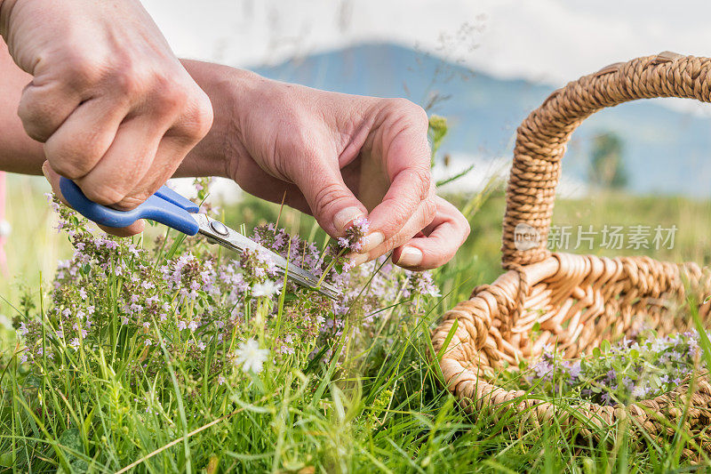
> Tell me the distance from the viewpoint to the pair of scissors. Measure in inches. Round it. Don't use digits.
fifteen inches
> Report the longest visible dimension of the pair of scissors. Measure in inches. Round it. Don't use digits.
five inches
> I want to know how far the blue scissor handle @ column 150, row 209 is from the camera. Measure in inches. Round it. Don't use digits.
fifteen inches
